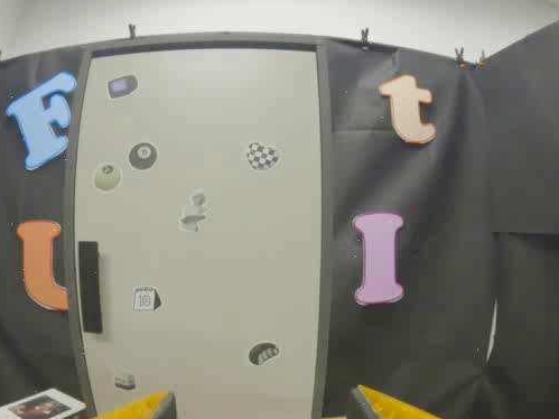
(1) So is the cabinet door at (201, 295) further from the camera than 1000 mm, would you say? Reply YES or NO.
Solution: NO.
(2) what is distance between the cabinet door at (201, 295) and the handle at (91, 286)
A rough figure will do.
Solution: 165 mm.
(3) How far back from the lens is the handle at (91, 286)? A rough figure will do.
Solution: 461 mm.
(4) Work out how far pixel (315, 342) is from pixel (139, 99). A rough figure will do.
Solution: 494 mm.
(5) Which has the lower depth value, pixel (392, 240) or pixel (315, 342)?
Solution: Pixel (315, 342).
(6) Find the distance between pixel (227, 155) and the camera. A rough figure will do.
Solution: 505 mm.
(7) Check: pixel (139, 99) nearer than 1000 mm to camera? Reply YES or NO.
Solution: YES.
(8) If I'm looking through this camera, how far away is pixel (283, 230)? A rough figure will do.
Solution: 503 mm.
